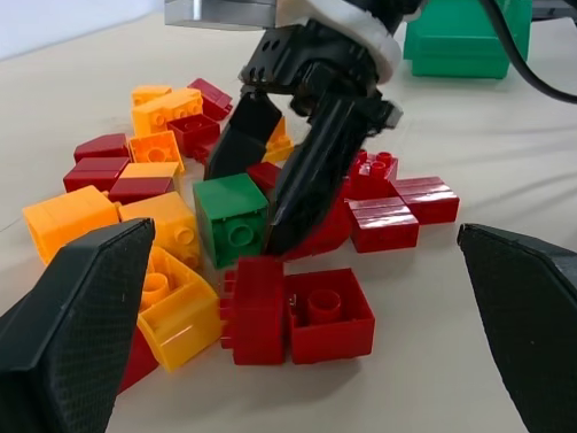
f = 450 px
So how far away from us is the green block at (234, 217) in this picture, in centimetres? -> Approximately 21.0 cm.
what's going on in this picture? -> a robot hand with dark fingers is reaching down to a green brick among scattered red and yellow-orange ones on a light surface.
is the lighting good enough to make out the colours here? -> yes, it's bright enough that the colours come through clearly.
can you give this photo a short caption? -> a black robotic gripper reaches into a pile of colourful toy bricks on a pale table.
